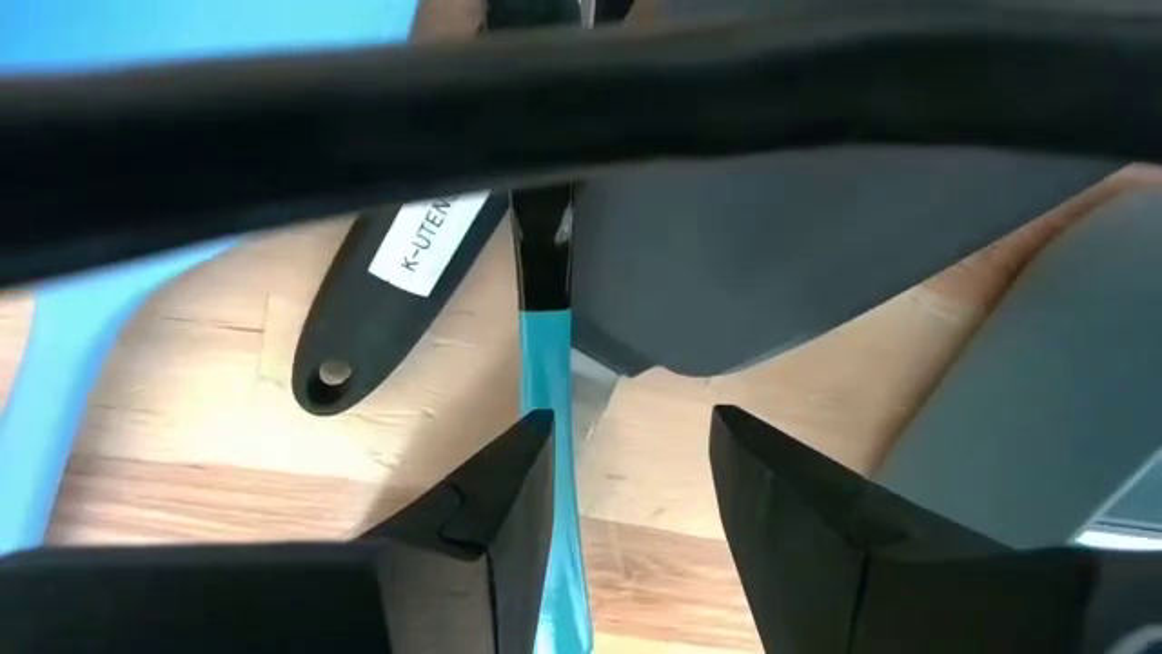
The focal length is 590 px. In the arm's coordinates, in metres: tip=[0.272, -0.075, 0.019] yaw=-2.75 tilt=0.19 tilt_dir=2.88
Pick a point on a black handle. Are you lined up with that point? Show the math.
Black handle: at (391, 300)
Spot straight below the gripper: (610, 362)
Error right in the picture ≈ -0.045 m
Error up in the picture ≈ 0.022 m
Picture right, in the arm's axes = (cos(yaw), sin(yaw)) = (cos(-2.75), sin(-2.75)) = (-0.924, -0.382)
Picture up, in the arm's axes = (-sin(yaw), cos(yaw)) = (0.382, -0.924)
Move = error right × picture right + error up × picture up = -0.045 × (-0.924, -0.382) + 0.022 × (0.382, -0.924) = (0.050, -0.003) m
New position = tip + move = (0.272, -0.075) + (0.050, -0.003) = (0.322, -0.078) m
Distance to move = √(0.050² + (-0.003)²) = 0.050 m
Lined up (within 0.02 m)? 0.050 ≥ 0.02, so no
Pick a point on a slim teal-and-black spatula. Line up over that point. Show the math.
Slim teal-and-black spatula: at (545, 364)
Spot straight below the gripper: (610, 362)
Error right in the picture ≈ -0.016 m
Error up in the picture ≈ 0.010 m
Picture right, in the arm's axes = (cos(yaw), sin(yaw)) = (cos(-2.75), sin(-2.75)) = (-0.924, -0.382)
Picture up, in the arm's axes = (-sin(yaw), cos(yaw)) = (0.382, -0.924)
Move = error right × picture right + error up × picture up = -0.016 × (-0.924, -0.382) + 0.010 × (0.382, -0.924) = (0.019, -0.003) m
New position = tip + move = (0.272, -0.075) + (0.019, -0.003) = (0.291, -0.078) m
Distance to move = √(0.019² + (-0.003)²) = 0.019 m
Lined up already (within 0.02 m)? 0.019 < 0.02, so yes
